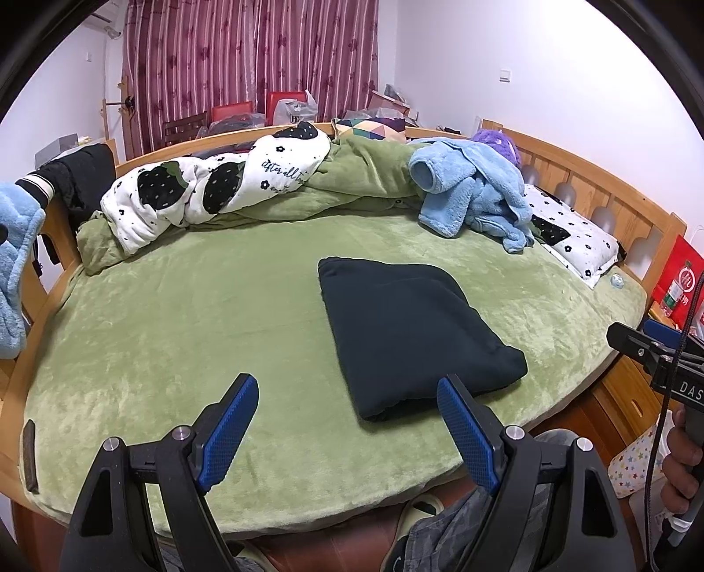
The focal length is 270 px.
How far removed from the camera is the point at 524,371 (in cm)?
35.5

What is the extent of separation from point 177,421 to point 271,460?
15.4 cm

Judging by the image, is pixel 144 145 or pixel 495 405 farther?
pixel 144 145

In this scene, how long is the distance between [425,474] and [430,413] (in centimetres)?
8.9

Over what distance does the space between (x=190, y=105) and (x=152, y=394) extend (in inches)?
95.16

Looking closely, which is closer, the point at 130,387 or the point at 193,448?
the point at 193,448

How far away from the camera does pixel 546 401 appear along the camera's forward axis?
368mm

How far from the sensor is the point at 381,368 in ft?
1.152

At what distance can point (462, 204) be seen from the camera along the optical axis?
713 millimetres

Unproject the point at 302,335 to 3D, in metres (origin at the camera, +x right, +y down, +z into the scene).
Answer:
(-0.077, 0.049, 0.455)

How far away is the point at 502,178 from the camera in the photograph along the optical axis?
0.709m

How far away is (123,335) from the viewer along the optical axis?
41.9cm

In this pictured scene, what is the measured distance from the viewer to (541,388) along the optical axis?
1.251 ft

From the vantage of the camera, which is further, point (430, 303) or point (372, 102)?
point (372, 102)

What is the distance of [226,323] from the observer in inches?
18.32

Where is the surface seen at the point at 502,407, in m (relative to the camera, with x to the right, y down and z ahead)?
(0.246, 0.161, 0.360)

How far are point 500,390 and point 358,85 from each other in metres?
2.735

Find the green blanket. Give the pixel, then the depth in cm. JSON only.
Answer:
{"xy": [176, 317], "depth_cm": 46.9}
